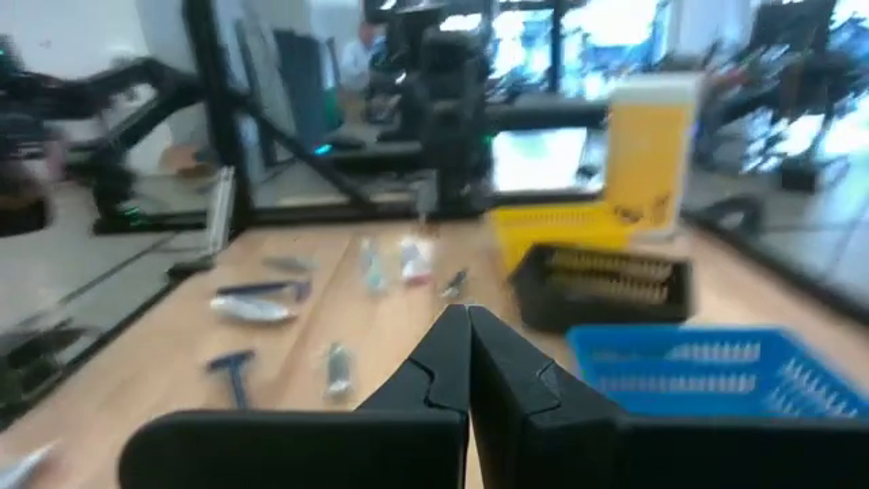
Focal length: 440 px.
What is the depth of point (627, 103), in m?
0.569
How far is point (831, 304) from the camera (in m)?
0.425
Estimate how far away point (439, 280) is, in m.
0.537
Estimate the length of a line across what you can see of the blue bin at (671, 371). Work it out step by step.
Physical span ≈ 15.3 cm
Opposite edges: (580, 369), (833, 372)
Span in the image = √((833 − 580)² + (372 − 369)²) = 253 px
